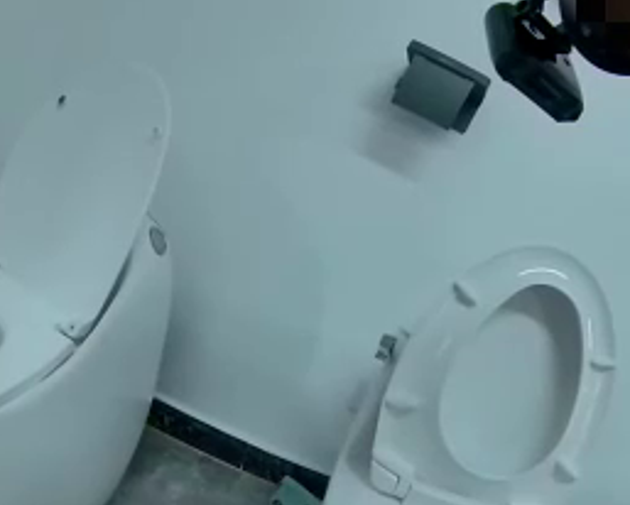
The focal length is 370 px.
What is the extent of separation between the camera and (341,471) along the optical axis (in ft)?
1.645

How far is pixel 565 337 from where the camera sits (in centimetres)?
48.0

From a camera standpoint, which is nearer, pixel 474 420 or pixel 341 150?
pixel 474 420

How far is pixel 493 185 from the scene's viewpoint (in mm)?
791

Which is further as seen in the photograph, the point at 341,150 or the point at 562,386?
the point at 341,150

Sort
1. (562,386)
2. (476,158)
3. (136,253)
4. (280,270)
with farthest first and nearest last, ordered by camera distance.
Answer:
(280,270)
(476,158)
(136,253)
(562,386)

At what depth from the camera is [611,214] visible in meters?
0.706

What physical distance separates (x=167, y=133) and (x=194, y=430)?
0.761 meters

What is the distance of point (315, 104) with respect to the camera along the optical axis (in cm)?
90.5

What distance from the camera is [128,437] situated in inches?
26.98

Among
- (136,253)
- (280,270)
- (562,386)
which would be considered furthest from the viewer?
(280,270)

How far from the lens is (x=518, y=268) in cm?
49.7

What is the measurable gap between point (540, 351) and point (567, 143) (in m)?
0.537

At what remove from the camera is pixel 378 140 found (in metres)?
0.865

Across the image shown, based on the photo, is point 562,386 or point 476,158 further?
point 476,158

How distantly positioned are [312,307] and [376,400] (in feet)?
1.284

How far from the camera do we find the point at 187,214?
99.1cm

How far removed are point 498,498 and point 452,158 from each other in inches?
28.06

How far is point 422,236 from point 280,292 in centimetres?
35.9

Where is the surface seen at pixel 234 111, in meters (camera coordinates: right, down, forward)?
(-0.200, -0.335, 0.955)

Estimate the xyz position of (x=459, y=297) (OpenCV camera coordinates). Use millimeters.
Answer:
(200, 58, 497)

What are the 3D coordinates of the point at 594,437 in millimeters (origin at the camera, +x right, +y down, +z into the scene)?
(431, 281, 417)

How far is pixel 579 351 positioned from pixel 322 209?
63.2cm
